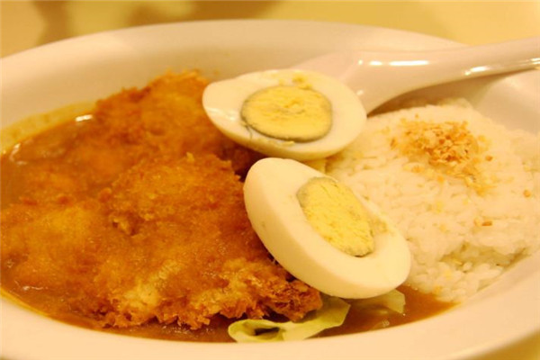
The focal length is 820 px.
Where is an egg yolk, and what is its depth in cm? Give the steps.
Position in the image: (288, 112)
Endpoints: (241, 109), (331, 117)
Apparent size = √((331 - 241)² + (117 - 109)²) = 90 px
Physical size ≈ 3.1 cm
Depth = focal length × physical size / apparent size = 820 × 3.1 / 90 = 28.2 cm
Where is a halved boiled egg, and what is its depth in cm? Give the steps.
Position in the image: (325, 229)
Endpoints: (247, 175), (399, 283)
Apparent size = √((399 - 247)² + (283 - 175)²) = 186 px
Physical size ≈ 5.4 cm
Depth = focal length × physical size / apparent size = 820 × 5.4 / 186 = 23.8 cm
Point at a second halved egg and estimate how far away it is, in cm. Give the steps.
Position in the image: (285, 112)
Endpoints: (202, 103), (364, 121)
Apparent size = √((364 - 202)² + (121 - 103)²) = 163 px
Physical size ≈ 5.6 cm
Depth = focal length × physical size / apparent size = 820 × 5.6 / 163 = 28.2 cm
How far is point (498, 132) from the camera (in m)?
0.288
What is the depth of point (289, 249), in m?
0.232
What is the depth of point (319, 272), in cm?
22.9
